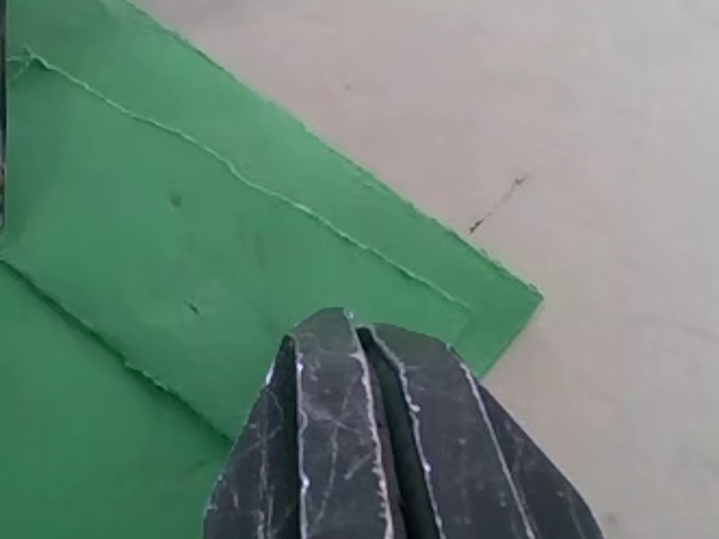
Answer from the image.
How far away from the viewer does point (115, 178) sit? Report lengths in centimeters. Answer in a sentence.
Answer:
The z-distance from the camera to point (115, 178) is 11 centimeters.
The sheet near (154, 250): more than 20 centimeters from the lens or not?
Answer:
No
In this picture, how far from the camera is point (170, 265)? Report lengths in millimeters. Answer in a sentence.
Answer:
In this image, the depth of point (170, 265) is roughly 109 millimeters.
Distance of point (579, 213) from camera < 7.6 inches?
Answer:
Yes
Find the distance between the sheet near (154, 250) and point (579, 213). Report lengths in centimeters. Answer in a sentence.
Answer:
As the crow flies, the sheet near (154, 250) to point (579, 213) is 6 centimeters.
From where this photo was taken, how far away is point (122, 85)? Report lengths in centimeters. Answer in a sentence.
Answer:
The depth of point (122, 85) is 12 centimeters.
